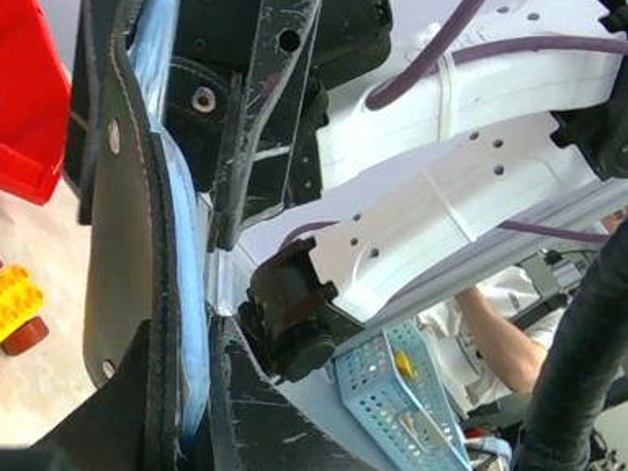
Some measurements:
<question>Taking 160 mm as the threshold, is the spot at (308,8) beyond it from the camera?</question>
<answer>Yes</answer>
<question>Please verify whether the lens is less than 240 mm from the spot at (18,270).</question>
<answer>No</answer>
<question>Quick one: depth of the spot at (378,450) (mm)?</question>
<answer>Around 960 mm</answer>
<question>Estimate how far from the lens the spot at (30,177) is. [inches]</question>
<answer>Around 18 in</answer>
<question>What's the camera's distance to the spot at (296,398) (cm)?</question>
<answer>Around 80 cm</answer>
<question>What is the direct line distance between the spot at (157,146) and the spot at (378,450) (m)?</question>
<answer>Around 0.90 m</answer>
